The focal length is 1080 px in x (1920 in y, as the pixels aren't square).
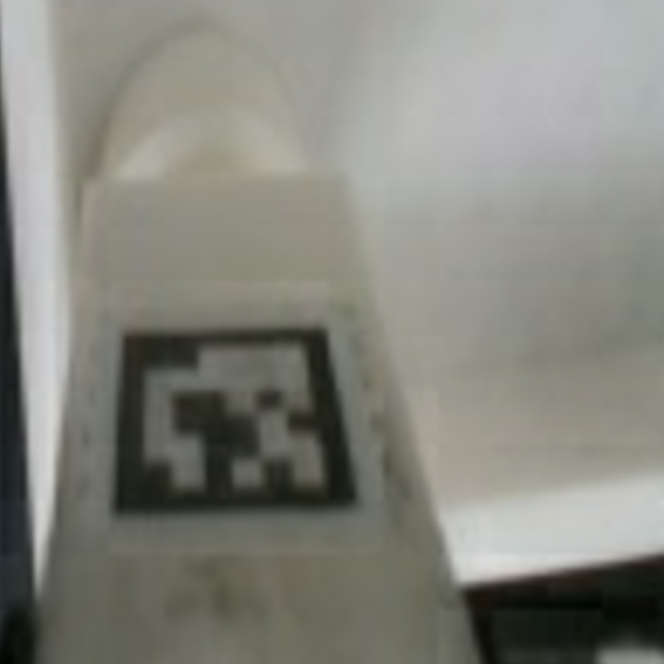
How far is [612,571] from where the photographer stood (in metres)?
0.196

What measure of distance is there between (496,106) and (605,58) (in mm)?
17

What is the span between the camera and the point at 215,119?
155 millimetres

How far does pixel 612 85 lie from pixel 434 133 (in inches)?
1.10

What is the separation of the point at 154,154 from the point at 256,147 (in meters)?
0.015

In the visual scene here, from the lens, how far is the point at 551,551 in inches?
6.20

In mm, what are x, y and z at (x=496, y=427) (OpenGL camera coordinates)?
(25, -8, -172)

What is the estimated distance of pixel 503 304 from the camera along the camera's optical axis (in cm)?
18.1

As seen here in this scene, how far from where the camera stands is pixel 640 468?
162mm

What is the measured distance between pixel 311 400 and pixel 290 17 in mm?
85

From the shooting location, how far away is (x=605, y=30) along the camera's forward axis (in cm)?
17.4

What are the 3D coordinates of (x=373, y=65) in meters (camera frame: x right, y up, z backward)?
(0.006, 0.023, -0.169)

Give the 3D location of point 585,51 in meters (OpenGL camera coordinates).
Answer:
(0.039, 0.025, -0.174)

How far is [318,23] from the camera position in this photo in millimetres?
166

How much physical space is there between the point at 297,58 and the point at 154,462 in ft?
0.302

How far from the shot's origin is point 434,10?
0.169 metres

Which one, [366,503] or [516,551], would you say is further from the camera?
[516,551]

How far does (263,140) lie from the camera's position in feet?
0.519
